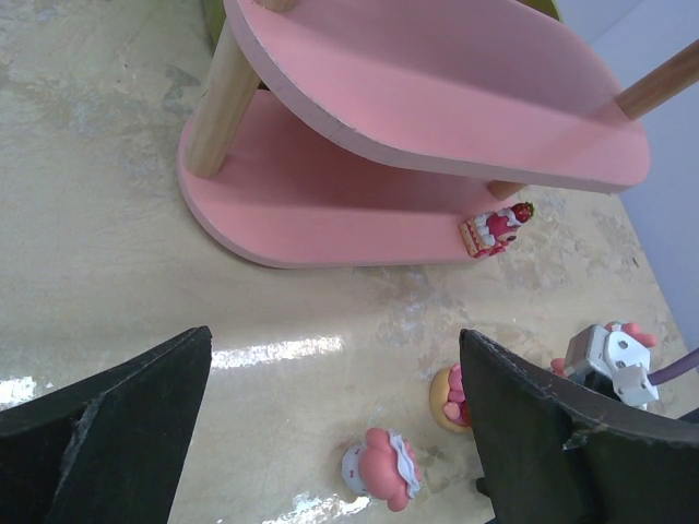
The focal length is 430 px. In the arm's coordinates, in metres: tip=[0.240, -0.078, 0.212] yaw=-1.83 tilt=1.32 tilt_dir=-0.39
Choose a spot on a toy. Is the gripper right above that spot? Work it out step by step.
Toy: at (379, 468)
Where the gripper would land: (210, 404)
Error right in the picture ≈ 0.116 m
Error up in the picture ≈ -0.042 m
Picture right, in the arm's axes = (cos(yaw), sin(yaw)) = (cos(-1.83), sin(-1.83)) = (-0.256, -0.967)
Picture up, in the arm's axes = (-sin(yaw), cos(yaw)) = (0.967, -0.256)
Move = error right * picture right + error up * picture up = 0.116 * (-0.256, -0.967) + (-0.042) * (0.967, -0.256) = (-0.070, -0.101) m
New position = tip + move = (0.240, -0.078) + (-0.070, -0.101) = (0.170, -0.179) m
Length of the move = sqrt((-0.070)^2 + (-0.101)^2) = 0.123 m
Lined up (within 0.02 m)? 0.123 >= 0.02, so no
